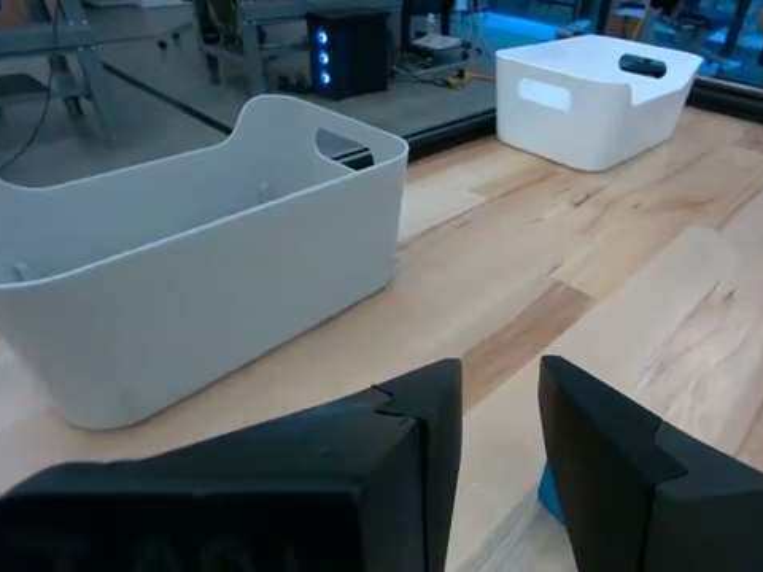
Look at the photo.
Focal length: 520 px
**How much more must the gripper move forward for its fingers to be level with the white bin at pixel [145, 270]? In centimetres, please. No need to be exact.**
about 8 cm

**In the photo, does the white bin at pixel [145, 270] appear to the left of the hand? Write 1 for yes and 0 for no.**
1

